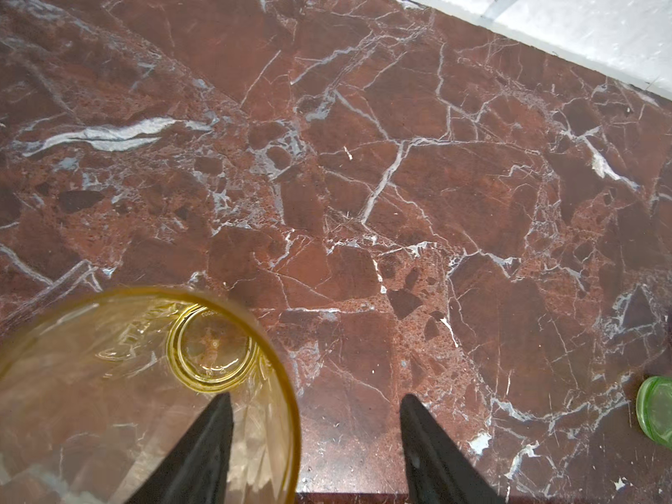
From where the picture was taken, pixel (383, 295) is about 24.0cm away.
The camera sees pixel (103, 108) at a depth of 19.7cm.
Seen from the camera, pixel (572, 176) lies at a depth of 30.7cm.
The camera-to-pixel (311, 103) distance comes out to 23.9cm.
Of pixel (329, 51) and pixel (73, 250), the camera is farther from pixel (329, 51).
